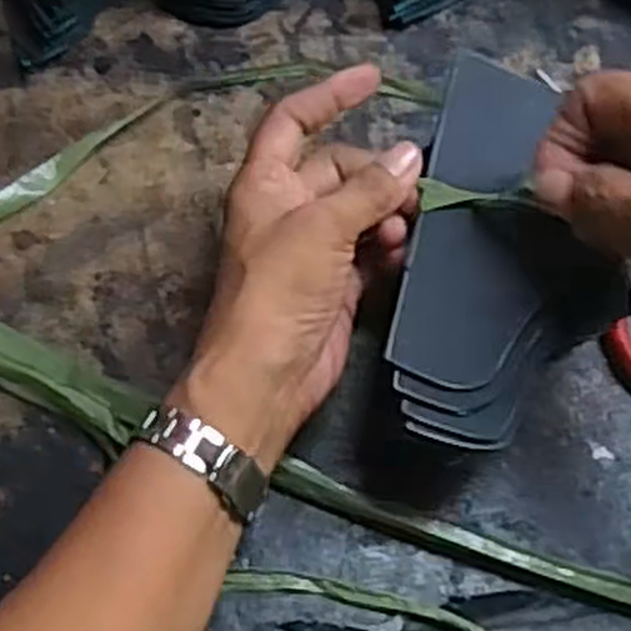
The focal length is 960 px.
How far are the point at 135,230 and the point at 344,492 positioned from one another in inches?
6.39

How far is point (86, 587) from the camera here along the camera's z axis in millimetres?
298

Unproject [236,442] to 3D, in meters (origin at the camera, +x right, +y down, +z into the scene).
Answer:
(-0.028, 0.044, 0.331)

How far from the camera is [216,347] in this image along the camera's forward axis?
33.6 centimetres

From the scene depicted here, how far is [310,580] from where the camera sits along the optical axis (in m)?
0.385

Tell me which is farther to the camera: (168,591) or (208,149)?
(208,149)

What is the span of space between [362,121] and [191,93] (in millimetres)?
90

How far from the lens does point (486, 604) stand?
0.386 meters

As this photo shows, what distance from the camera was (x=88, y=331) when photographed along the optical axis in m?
0.433

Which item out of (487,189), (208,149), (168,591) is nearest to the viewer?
(168,591)

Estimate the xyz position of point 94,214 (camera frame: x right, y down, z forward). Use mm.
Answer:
(-108, -49, 460)

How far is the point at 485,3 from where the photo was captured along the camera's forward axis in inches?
20.52

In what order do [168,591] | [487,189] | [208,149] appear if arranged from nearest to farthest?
[168,591]
[487,189]
[208,149]

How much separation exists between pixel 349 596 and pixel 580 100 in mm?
206

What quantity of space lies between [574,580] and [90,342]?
22.7 cm

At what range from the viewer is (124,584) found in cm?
30.4

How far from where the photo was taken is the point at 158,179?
18.50 inches

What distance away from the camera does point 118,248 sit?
1.483 feet

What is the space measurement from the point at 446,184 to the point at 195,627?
18.9cm

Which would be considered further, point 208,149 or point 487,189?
point 208,149

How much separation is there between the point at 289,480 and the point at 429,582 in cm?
7.0

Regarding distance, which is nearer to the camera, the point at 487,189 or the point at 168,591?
the point at 168,591

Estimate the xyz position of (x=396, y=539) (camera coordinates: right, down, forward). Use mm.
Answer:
(33, 92, 396)
